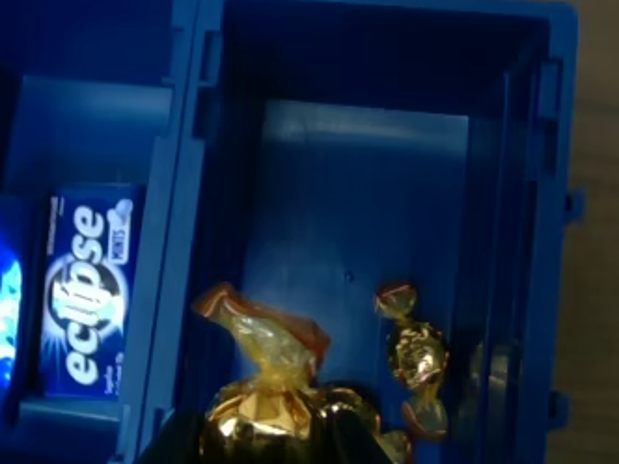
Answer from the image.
Prompt: Give me the range from the camera to the gold-wrapped candy at column 265, row 410.
Response: 8.8 centimetres

Prompt: Give me the range from the camera to pixel column 597, row 170.
Response: 24.3 centimetres

Prompt: Give me the range from the camera to pixel column 27, row 332.
Response: 20.7 centimetres

Prompt: Give me the range from the camera to pixel column 250, row 49.
Response: 19.9 centimetres

